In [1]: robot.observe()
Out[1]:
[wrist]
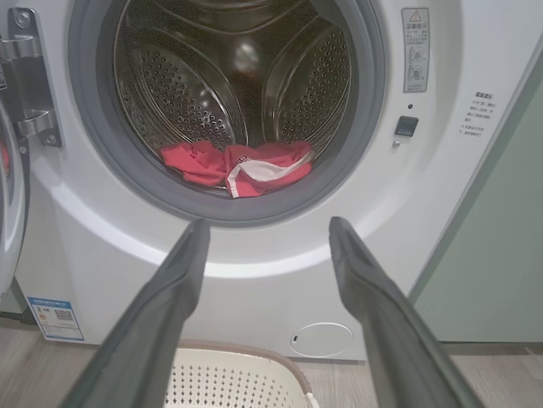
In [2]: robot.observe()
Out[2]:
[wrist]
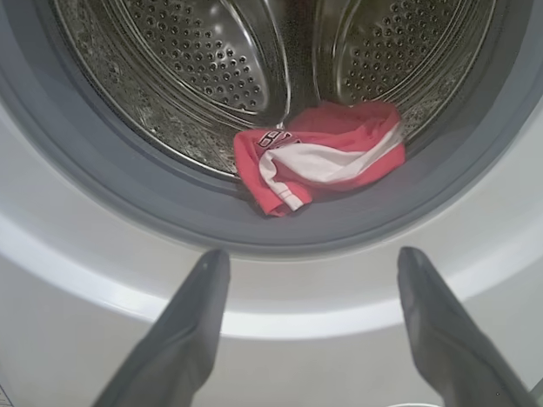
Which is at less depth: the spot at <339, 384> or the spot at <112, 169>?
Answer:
spot at <112, 169>
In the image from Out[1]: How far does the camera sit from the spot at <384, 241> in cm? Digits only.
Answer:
43.1
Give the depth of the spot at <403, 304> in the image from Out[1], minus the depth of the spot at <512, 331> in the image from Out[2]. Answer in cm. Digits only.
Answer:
-28.7
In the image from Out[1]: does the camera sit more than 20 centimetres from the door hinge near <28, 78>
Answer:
yes
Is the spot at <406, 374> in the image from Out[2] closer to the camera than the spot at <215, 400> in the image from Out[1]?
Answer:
yes
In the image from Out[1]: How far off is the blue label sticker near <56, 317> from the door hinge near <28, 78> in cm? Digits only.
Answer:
40.5
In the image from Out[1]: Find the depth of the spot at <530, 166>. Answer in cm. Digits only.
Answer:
38.9
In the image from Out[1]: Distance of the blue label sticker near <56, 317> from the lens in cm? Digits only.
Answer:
51.9
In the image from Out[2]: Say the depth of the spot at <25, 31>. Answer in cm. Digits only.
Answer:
27.9
